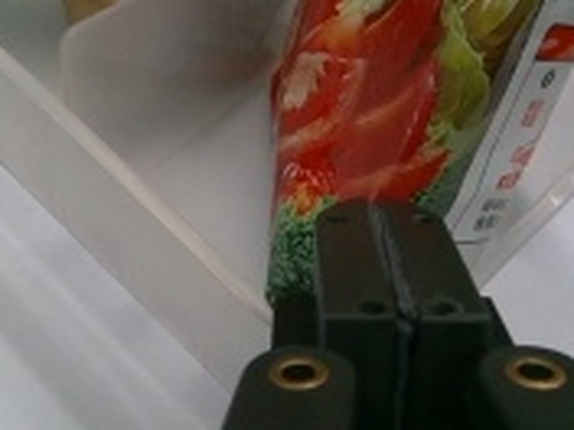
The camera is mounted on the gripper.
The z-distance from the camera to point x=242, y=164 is 211 mm.
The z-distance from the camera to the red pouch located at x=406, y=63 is 133 mm.
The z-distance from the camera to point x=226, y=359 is 153 mm.
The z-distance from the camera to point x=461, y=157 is 139 mm.
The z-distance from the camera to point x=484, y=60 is 126 mm.
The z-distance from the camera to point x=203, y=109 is 213 mm.
